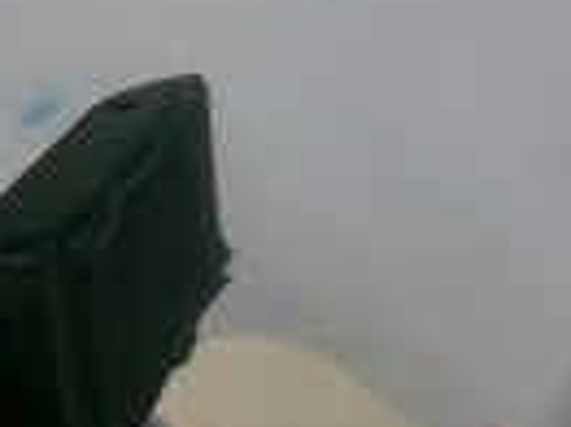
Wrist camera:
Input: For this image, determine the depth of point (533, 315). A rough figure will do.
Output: 22 centimetres.
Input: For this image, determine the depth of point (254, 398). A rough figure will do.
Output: 19 centimetres.
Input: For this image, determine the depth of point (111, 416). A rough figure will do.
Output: 8 centimetres.
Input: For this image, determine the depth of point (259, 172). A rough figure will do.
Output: 24 centimetres.
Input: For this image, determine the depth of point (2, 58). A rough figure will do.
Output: 25 centimetres.
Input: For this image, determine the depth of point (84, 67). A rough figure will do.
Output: 25 centimetres.
